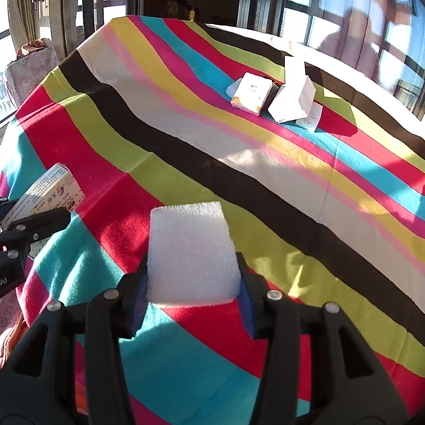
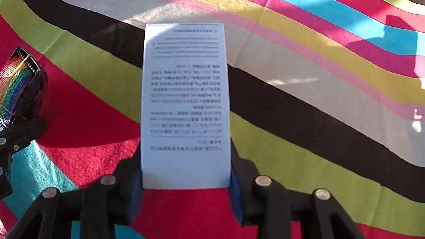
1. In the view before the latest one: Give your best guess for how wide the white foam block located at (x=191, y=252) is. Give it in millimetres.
Close to 47 mm.
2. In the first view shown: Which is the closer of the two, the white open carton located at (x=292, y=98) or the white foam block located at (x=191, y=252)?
The white foam block is the nearer one.
